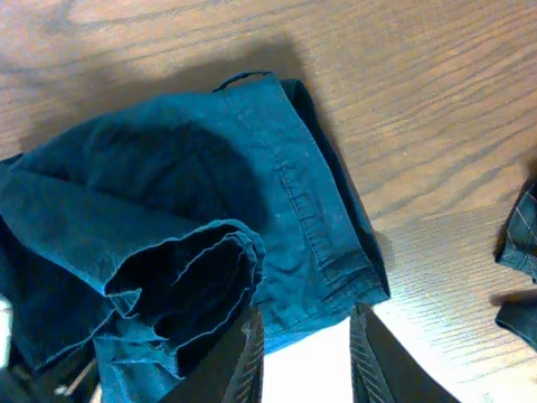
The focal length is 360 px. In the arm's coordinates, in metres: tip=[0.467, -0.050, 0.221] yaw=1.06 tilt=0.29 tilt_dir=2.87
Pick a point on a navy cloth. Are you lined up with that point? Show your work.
Navy cloth: at (165, 200)
Spot straight below the gripper: (322, 205)
Error right in the image ~ -0.127 m
Error up in the image ~ 0.002 m
Image right, in the arm's axes = (cos(yaw), sin(yaw)) = (cos(1.06), sin(1.06)) = (0.489, 0.872)
Image up, in the arm's axes = (-sin(yaw), cos(yaw)) = (-0.872, 0.489)
Move = error right * image right + error up * image up = -0.127 * (0.489, 0.872) + 0.002 * (-0.872, 0.489) = (-0.064, -0.110) m
New position = tip + move = (0.467, -0.050) + (-0.064, -0.110) = (0.403, -0.160) m
Distance to move = sqrt((-0.064)**2 + (-0.110)**2) = 0.127 m
Lined up (within 0.02 m)? 0.127 >= 0.02, so no
